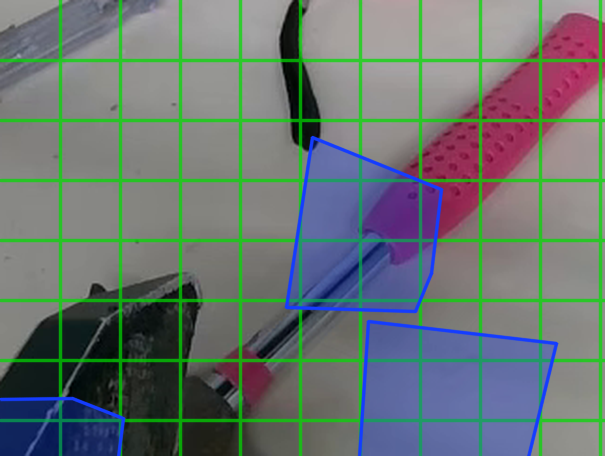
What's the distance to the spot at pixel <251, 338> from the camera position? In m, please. 0.169 metres.
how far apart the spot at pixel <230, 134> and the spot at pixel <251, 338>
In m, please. 0.064 metres.
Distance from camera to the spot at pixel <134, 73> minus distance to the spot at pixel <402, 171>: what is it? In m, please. 0.029 metres.
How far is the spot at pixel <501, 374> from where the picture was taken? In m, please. 0.164 metres.
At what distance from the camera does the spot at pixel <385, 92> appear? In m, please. 0.213 metres.
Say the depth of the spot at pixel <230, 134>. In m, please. 0.207 metres.
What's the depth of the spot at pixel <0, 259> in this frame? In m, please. 0.190 metres.
